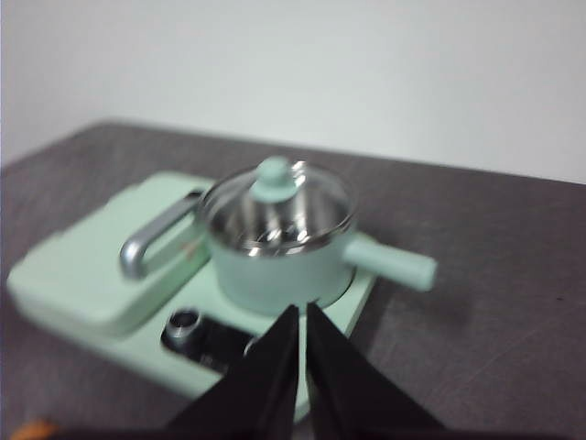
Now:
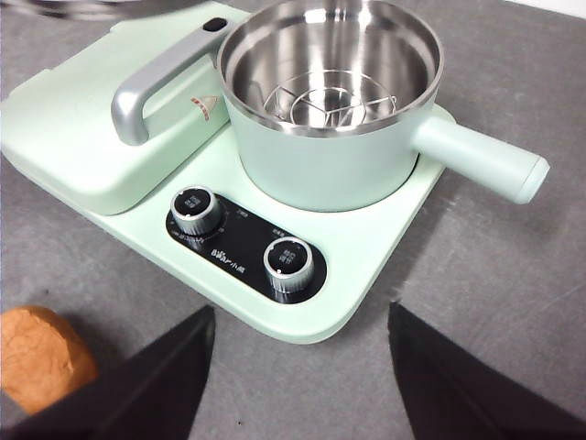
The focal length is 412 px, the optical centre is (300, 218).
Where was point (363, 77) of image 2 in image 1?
[306, 219]
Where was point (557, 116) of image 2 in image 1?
[456, 236]
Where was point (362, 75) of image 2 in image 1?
[305, 218]
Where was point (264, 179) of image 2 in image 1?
[238, 297]
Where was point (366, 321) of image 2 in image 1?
hidden
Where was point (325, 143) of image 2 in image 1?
[282, 261]
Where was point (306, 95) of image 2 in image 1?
[265, 235]
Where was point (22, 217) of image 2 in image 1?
[24, 359]
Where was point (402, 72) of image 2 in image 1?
[332, 213]
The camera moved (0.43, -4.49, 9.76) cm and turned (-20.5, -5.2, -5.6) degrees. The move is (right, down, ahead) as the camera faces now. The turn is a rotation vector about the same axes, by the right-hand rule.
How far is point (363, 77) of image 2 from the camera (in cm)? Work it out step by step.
Same point in image 1: (306, 219)
Lens distortion: small
Corrected for the turn = (306, 219) rotated by (20.5, 5.2, 5.6) degrees = (353, 67)
Disparity in x = 353 − 363 = -10 px
Pixels from centre = 353 − 300 = 53 px
Depth = (focal length × move right − pixels from centre × move ahead) ÷ disparity = (412 × 0.43 − 53 × 9.76) ÷ (-10) = (177.16 − 517.28) ÷ (-10) = -340.12 ÷ (-10) = 34.0 cm
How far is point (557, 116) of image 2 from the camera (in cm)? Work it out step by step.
Same point in image 1: (456, 236)
Lens distortion: small
Corrected for the turn = (456, 236) rotated by (20.5, 5.2, 5.6) degrees = (514, 101)
Disparity in x = 514 − 557 = -43 px
Pixels from centre = 514 − 300 = 214 px
Depth = (focal length × move right − pixels from centre × move ahead) ÷ disparity = (412 × 0.43 − 214 × 9.76) ÷ (-43) = (177.16 − 2088.64) ÷ (-43) = -1911.48 ÷ (-43) = 44.5 cm
